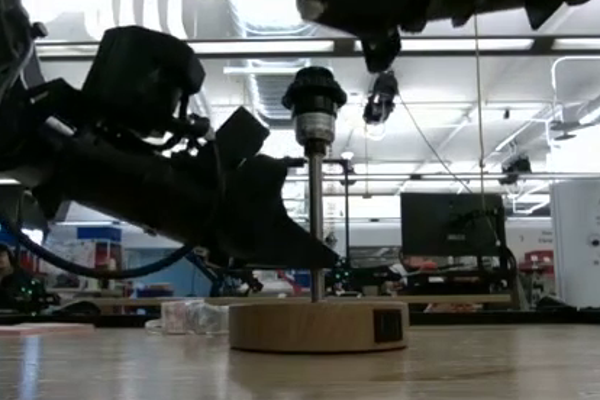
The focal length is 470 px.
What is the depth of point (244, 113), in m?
0.354
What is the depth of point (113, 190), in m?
0.324
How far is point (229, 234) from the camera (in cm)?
27.5
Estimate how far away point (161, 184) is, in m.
0.329
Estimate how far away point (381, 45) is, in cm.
47.7
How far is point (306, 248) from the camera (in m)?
0.357
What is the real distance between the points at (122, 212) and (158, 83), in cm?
9.4
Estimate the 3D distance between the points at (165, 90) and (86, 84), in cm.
6.2
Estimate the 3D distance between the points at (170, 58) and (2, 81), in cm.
11.7
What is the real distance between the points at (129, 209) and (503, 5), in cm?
35.6
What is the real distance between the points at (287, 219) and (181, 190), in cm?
7.8
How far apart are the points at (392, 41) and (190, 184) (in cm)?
25.6
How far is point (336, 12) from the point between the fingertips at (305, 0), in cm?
3.1
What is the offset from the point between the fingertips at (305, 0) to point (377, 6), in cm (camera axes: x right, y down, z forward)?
5.7, 1.2, -1.5
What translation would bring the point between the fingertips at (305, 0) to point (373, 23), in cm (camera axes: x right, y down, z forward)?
6.0, 0.9, 2.0
